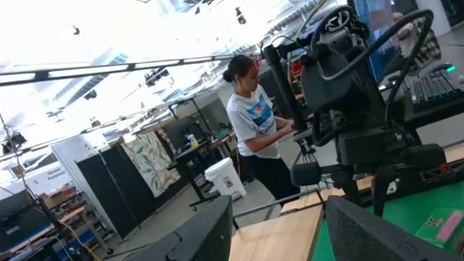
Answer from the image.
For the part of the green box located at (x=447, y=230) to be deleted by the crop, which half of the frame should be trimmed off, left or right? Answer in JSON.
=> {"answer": "right"}
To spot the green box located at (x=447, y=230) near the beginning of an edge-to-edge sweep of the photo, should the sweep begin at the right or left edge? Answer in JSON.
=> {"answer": "right"}
